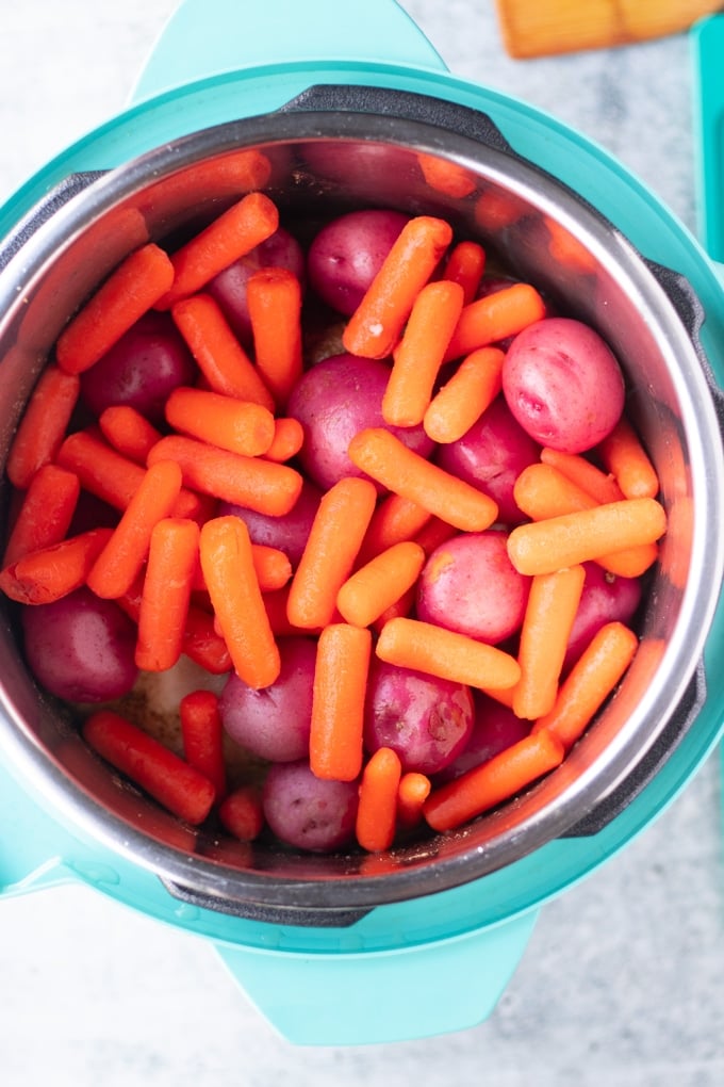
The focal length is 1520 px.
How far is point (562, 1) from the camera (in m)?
0.560
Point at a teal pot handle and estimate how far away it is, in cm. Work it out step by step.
Pixel: (383, 987)
Edge pixels: (251, 1000), (513, 972)
Span in the image = √((513 - 251)² + (1000 - 972)²) = 263 px
Physical span ≈ 8.6 cm
Depth = focal length · physical span / span in the image = 1520 · 8.6 / 263 = 49.7 cm
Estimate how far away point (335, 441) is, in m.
0.484
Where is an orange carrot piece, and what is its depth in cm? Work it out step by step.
Pixel: (237, 600)
Edge pixels: (216, 518), (262, 687)
Span in the image = √((262 - 216)² + (687 - 518)²) = 175 px
Physical span ≈ 5.4 cm
Depth = focal length · physical span / span in the image = 1520 · 5.4 / 175 = 46.9 cm
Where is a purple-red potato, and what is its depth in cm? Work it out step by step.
Pixel: (343, 415)
Edge pixels: (323, 487), (358, 358)
Span in the image = √((358 - 323)² + (487 - 358)²) = 134 px
Physical span ≈ 4.3 cm
Depth = focal length · physical span / span in the image = 1520 · 4.3 / 134 = 48.8 cm
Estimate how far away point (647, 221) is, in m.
0.480
